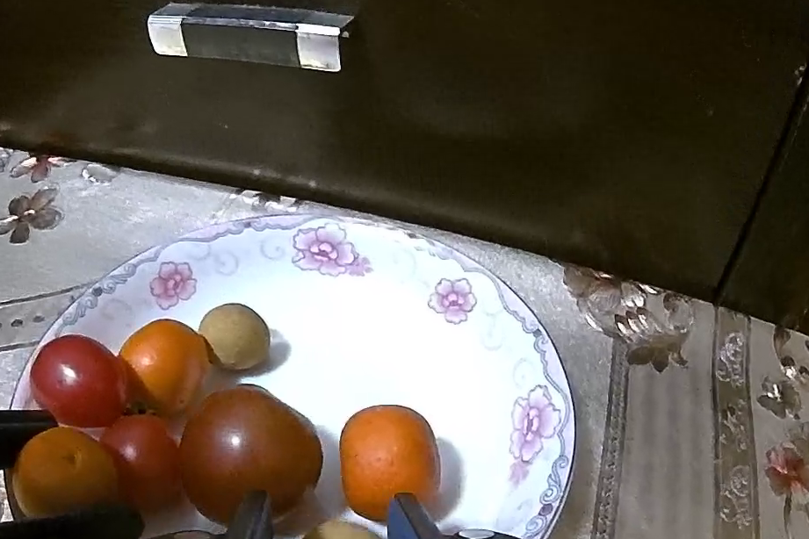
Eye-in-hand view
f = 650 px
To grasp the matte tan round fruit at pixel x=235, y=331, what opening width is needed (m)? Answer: ~0.021 m.
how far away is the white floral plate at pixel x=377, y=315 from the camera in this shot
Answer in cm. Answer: ~24.7 cm.
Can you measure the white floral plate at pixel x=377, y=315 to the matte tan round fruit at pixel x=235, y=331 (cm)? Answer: ~5.6 cm.
